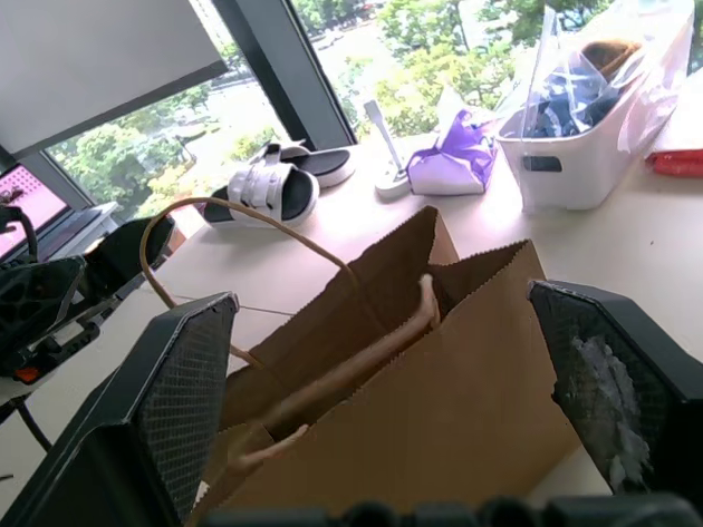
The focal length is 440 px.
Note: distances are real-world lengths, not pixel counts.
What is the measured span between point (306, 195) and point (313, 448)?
505 millimetres

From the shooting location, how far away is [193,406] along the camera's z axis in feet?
0.252

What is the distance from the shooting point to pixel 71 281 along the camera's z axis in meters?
0.218

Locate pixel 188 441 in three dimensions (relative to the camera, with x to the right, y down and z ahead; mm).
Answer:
(-27, 30, 73)

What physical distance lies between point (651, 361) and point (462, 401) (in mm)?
133

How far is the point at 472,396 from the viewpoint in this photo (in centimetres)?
19.0

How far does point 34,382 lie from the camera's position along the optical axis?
0.738 feet

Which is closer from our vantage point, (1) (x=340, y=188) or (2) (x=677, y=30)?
(2) (x=677, y=30)

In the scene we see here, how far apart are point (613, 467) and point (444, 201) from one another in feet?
1.488

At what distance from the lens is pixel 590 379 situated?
7.8 centimetres

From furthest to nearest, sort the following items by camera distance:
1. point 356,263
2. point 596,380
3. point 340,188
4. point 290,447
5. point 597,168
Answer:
point 340,188 → point 597,168 → point 356,263 → point 290,447 → point 596,380

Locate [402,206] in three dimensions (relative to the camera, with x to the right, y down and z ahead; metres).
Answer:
(0.063, -0.070, 0.549)

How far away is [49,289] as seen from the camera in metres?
0.214

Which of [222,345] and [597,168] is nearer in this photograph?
[222,345]

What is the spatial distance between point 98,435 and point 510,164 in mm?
422

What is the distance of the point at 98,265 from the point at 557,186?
0.365 metres

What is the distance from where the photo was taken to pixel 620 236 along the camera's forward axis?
0.352 meters

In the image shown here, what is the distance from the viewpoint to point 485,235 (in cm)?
43.1

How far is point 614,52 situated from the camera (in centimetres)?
38.6

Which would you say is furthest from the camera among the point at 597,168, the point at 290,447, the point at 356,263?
the point at 597,168

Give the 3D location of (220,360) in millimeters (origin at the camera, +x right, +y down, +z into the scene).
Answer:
(-28, 21, 93)

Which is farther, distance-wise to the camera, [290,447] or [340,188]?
[340,188]
